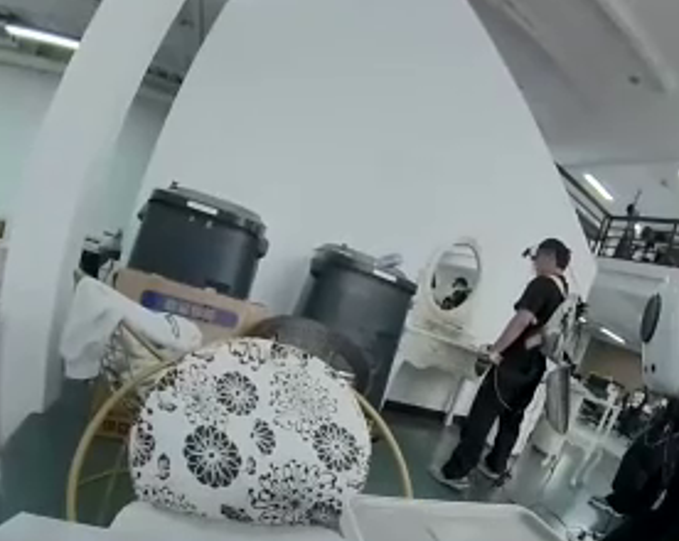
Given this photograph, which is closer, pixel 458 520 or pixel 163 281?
pixel 458 520

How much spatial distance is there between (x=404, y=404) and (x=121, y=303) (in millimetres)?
2373

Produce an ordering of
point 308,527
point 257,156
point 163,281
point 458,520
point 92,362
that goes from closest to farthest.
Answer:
1. point 458,520
2. point 308,527
3. point 92,362
4. point 163,281
5. point 257,156

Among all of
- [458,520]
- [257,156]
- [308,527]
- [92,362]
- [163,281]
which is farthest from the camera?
[257,156]

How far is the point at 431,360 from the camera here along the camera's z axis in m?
2.24

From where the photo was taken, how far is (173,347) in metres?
0.87

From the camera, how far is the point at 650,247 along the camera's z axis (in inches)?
184.03

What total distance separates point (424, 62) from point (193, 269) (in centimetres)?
203.4

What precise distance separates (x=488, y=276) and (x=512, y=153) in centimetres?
100.1

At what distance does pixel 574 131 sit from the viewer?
6.65m

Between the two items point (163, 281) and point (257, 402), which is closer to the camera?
point (257, 402)

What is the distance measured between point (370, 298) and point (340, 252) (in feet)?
0.85

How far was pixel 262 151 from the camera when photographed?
2246mm

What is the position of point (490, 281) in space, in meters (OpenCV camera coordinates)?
(1.192, 0.053, 2.827)

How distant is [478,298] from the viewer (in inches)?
110.13

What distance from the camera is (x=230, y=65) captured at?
215.7cm

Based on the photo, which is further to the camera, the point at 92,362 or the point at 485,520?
the point at 92,362

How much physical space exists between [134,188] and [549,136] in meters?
7.54

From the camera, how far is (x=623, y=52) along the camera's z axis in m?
4.57

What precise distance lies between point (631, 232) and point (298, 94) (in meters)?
5.61

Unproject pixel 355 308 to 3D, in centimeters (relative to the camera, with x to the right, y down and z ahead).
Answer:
(7.1, 17.3, 173.1)

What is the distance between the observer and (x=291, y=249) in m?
2.33

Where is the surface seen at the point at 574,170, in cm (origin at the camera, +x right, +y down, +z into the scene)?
(499.0, -247.1, 734.8)
